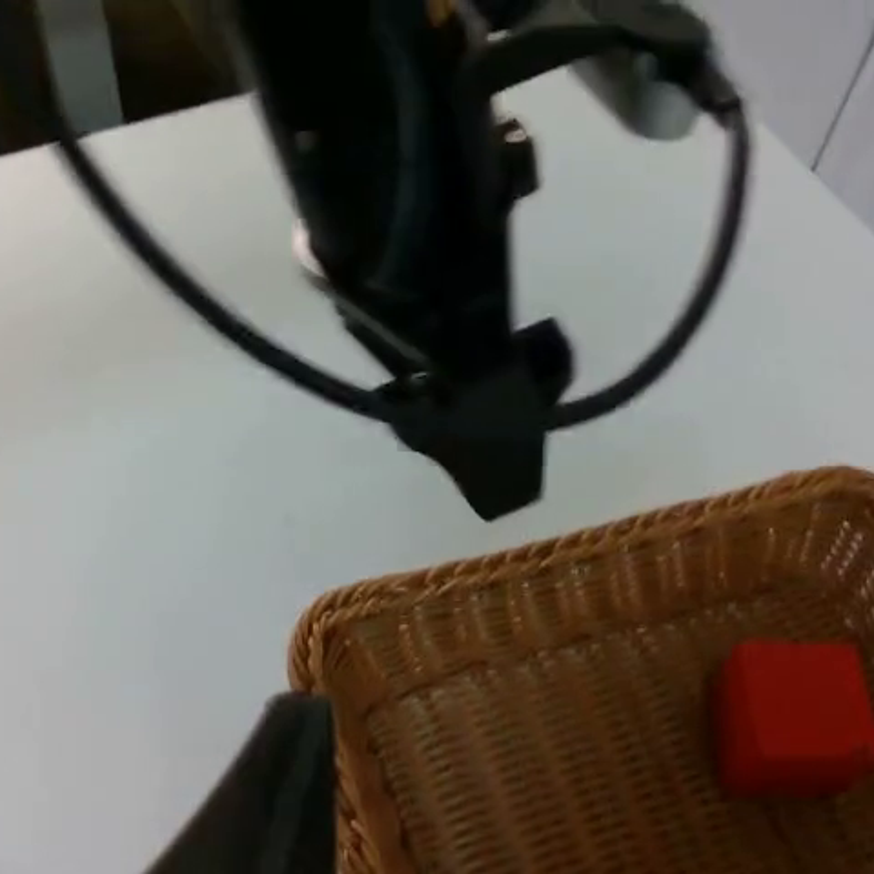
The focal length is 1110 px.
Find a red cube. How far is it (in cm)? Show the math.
Location: (796, 732)
Opposite edges: (798, 643), (798, 794)
Span in pixels = 794 - 643 = 151 px
Real span ≈ 6.3 cm
Distance from the camera = focal length × real span / span in pixels = 1110 × 6.3 / 151 = 46.3 cm
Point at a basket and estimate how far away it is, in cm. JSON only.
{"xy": [518, 692], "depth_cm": 49.2}
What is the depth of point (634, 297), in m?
0.651
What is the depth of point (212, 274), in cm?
64.2
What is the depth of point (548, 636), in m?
0.501
